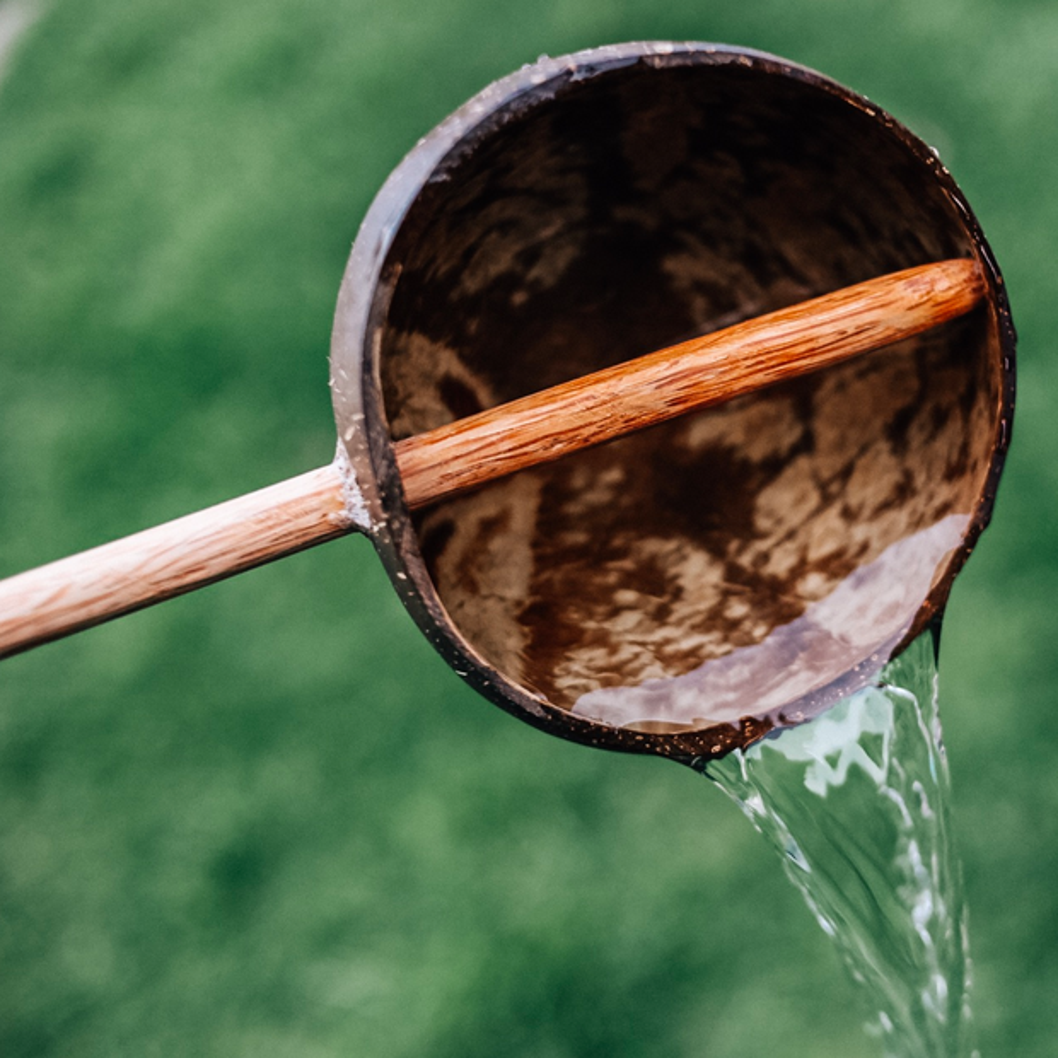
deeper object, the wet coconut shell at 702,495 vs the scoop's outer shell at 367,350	wet coconut shell
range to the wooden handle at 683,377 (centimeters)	29
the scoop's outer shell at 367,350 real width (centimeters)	10
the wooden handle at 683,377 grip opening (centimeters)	1
